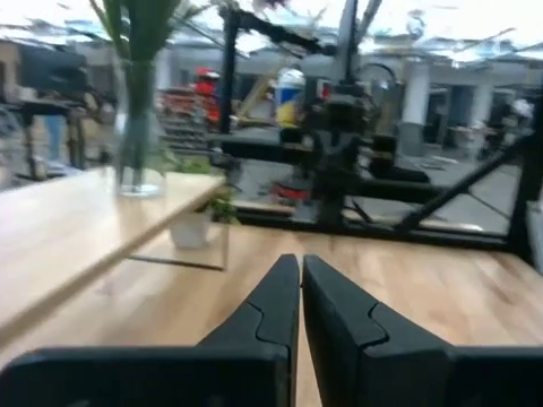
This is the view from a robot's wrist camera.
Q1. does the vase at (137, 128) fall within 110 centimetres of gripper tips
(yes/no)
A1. Yes

